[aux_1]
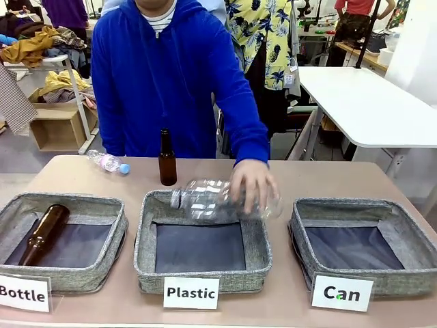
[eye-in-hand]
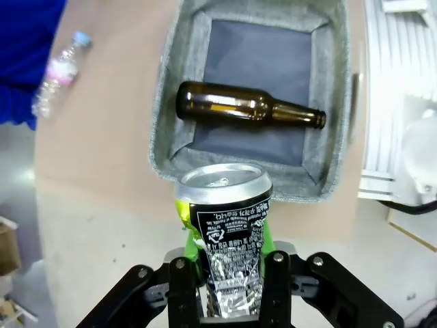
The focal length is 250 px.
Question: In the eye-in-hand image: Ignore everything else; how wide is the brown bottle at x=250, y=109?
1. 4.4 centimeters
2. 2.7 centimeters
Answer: 1

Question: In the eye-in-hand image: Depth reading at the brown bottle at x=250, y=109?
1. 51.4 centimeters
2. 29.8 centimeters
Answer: 2

